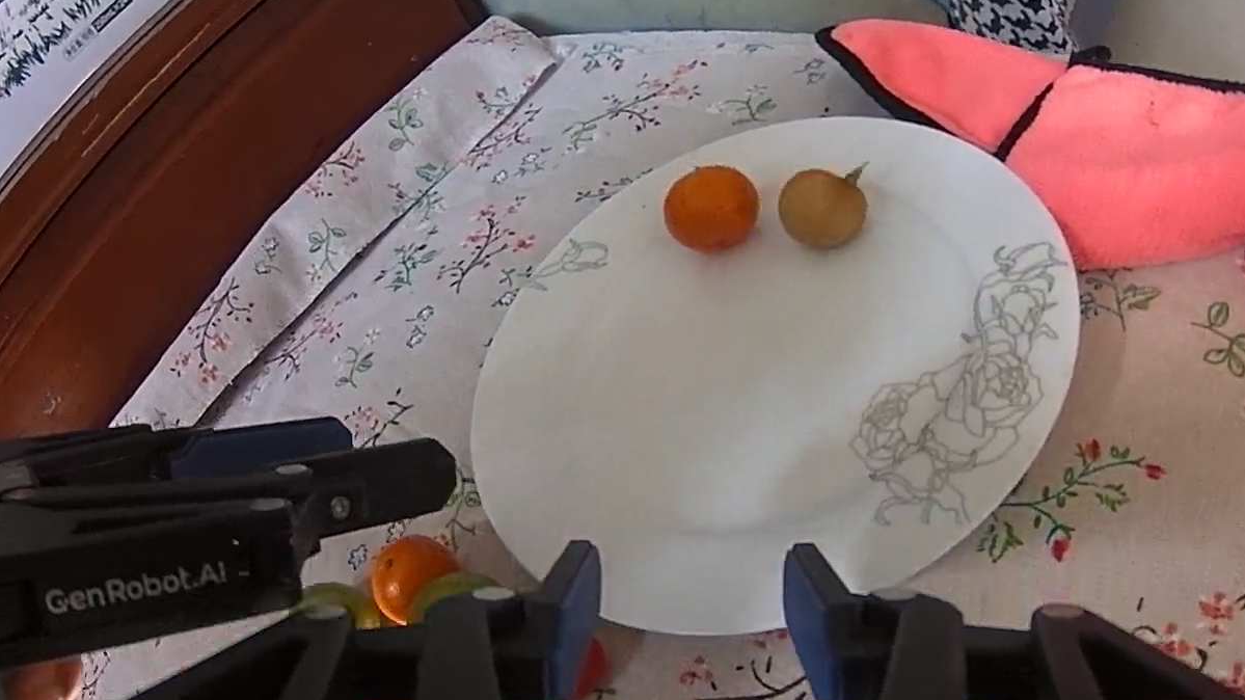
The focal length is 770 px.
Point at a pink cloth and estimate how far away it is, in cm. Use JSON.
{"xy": [1148, 169], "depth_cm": 19.8}
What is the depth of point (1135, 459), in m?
0.18
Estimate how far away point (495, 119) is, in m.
0.45
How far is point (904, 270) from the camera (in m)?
0.24
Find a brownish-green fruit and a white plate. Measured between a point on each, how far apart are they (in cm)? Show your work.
Brownish-green fruit: pixel (819, 207), depth ≈ 25.4 cm
White plate: pixel (693, 413), depth ≈ 24.5 cm
Gap in the image plane ≈ 8.1 cm
Depth gap = 25.4 - 24.5 = 0.9 cm
Straight-line distance = √(gap in the image plane² + depth gap²) = √(8.1² + 0.9²) = 8.1 cm
